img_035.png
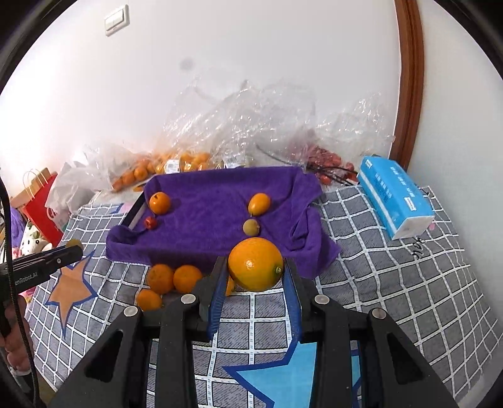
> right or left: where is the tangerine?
left
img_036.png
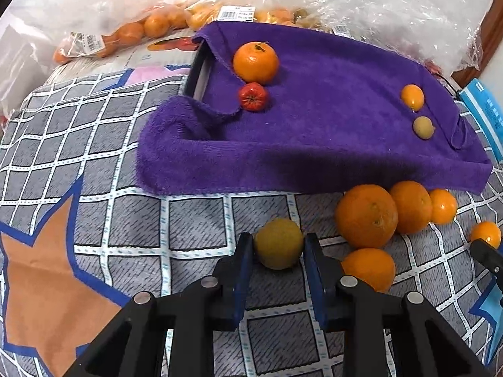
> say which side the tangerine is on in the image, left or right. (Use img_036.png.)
right
